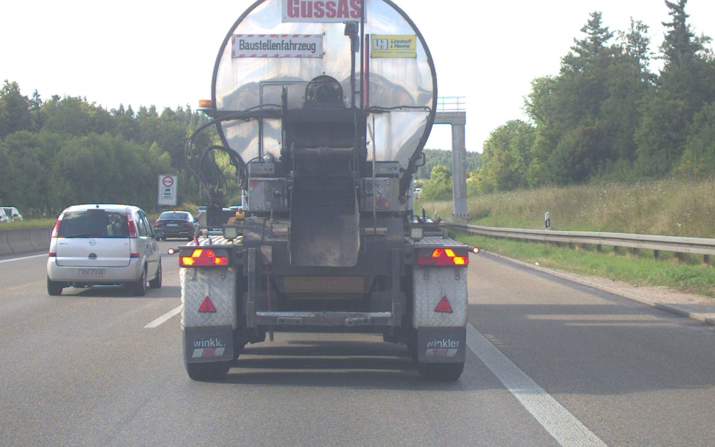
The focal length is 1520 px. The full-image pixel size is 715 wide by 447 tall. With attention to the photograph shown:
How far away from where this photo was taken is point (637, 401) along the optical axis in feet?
39.7

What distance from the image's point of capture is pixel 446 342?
12.6m

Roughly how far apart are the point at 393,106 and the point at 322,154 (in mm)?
788

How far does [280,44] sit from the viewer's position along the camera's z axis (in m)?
13.2

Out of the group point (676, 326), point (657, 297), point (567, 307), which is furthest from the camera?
point (657, 297)

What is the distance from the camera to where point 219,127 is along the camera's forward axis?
12.9m

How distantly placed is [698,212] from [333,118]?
31550 millimetres

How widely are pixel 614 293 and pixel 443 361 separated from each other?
1595 cm

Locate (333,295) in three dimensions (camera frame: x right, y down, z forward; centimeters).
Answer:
(-20, 60, 1271)

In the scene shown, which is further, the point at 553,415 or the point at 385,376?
the point at 385,376

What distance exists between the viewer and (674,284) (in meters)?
28.7

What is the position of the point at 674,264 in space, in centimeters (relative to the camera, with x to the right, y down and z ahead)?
(668, 86, 3222)

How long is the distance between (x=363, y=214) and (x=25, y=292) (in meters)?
15.3

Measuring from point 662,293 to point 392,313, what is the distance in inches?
590

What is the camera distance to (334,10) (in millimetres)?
13188

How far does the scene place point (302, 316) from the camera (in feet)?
41.8

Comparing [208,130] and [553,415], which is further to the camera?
[208,130]

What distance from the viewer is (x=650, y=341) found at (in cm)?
1752

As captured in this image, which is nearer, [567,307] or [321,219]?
[321,219]

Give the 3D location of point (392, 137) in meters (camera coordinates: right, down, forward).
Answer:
(0.31, -0.75, 13.28)

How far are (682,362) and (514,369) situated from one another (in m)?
1.98

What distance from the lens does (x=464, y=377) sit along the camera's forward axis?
12.9 meters

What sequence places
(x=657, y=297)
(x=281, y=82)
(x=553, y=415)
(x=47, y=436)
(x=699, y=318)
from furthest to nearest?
(x=657, y=297)
(x=699, y=318)
(x=281, y=82)
(x=553, y=415)
(x=47, y=436)
